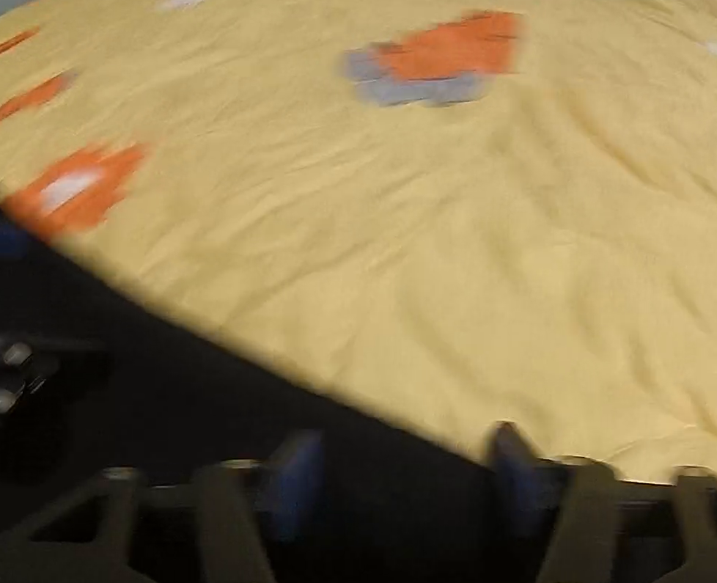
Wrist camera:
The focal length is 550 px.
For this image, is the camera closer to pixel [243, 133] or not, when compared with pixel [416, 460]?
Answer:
no
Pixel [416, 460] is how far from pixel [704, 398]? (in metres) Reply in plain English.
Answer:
The real-world distance between pixel [704, 398] and pixel [416, 460] is approximately 0.10 metres.
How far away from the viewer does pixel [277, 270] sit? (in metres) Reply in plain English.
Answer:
The camera depth at pixel [277, 270] is 0.21 metres.
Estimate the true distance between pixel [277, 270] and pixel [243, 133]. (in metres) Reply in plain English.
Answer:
The actual distance between pixel [277, 270] and pixel [243, 133] is close to 0.12 metres.
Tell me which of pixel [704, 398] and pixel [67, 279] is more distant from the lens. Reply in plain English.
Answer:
Between pixel [704, 398] and pixel [67, 279], the object deeper in the scene is pixel [67, 279].
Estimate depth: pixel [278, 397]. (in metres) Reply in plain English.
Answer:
The camera depth at pixel [278, 397] is 0.16 metres.
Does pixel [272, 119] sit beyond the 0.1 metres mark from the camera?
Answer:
yes
